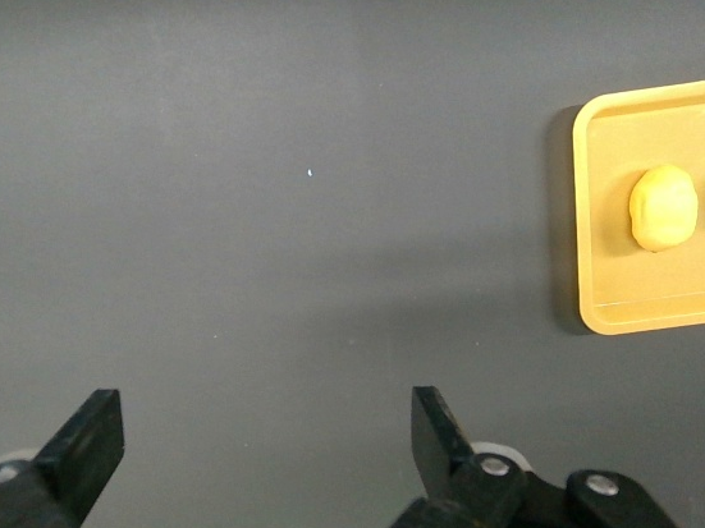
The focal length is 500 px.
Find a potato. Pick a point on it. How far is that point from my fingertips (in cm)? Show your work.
Where the fingertips would meet: at (268, 420), depth: about 16.4 cm
Potato: at (663, 207), depth: about 50.4 cm
Forward = object depth - fingertip depth = 50.4 - 16.4 = 34.0 cm
Right of the fingertips: about 38.3 cm
Down from the fingertips: about -8.8 cm
Straight-line distance = sqrt(forward^2 + right^2 + down^2) = sqrt(34.0^2 + 38.3^2 + (-8.8)^2) = 52.0 cm
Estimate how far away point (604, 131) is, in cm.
53.8
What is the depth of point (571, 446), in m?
0.602
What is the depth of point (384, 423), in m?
0.599
